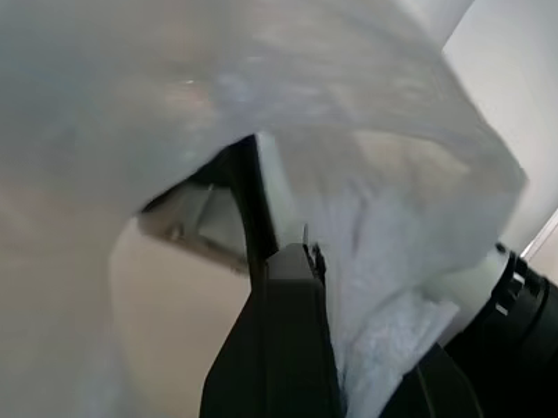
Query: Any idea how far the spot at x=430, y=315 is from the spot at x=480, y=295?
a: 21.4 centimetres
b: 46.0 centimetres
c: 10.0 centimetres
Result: c
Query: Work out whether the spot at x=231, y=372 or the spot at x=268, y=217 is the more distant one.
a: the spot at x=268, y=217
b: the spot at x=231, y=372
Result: a
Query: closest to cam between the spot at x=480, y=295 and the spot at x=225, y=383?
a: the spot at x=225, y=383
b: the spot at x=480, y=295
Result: a
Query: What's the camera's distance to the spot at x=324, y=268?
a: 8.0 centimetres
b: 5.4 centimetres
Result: a
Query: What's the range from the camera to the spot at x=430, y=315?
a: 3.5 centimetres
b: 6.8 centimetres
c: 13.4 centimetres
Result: b
